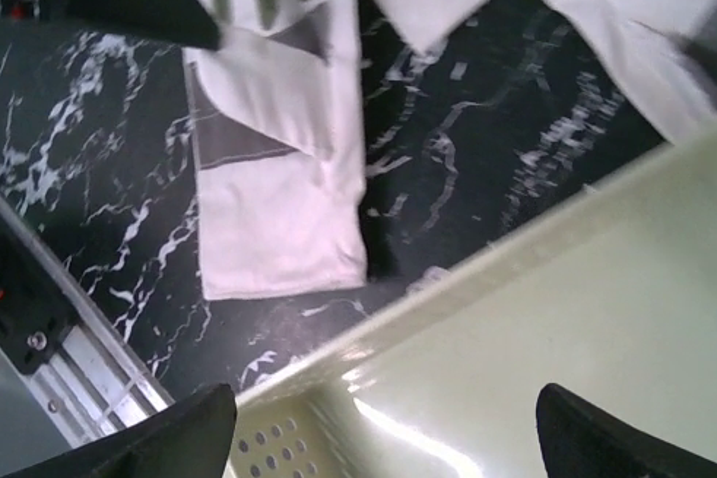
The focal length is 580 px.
* **hand lateral shift for the basket at (x=665, y=296):** 14 cm right
* **remaining stroke from the fingertips to the basket at (x=665, y=296):** 12 cm
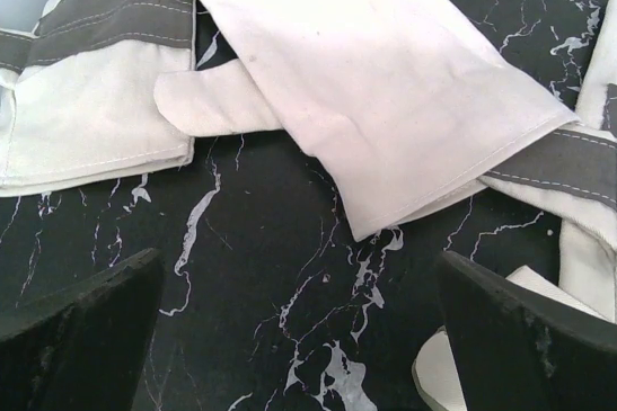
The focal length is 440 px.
* **hand lateral shift for the glove at (x=385, y=85):** 5 cm right
* **remaining stroke from the fingertips to the glove at (x=385, y=85):** 12 cm
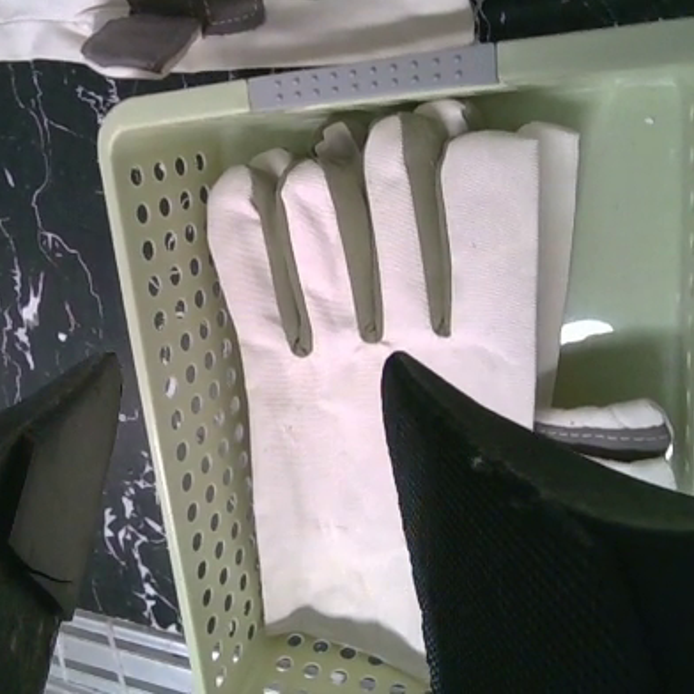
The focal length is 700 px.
* **hand lateral shift for the white glove at (x=326, y=507):** 3 cm right
* **remaining stroke from the fingertips to the white glove at (x=326, y=507):** 5 cm
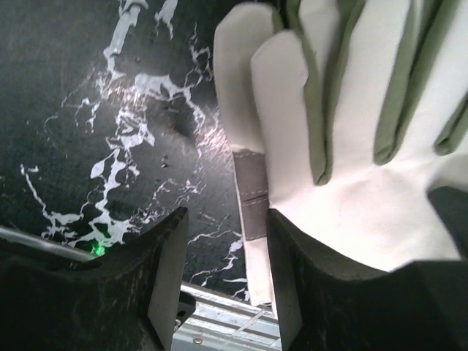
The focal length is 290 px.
* **hand lateral shift for the glove at (x=361, y=88):** 6 cm right
* **remaining stroke from the fingertips to the glove at (x=361, y=88):** 4 cm
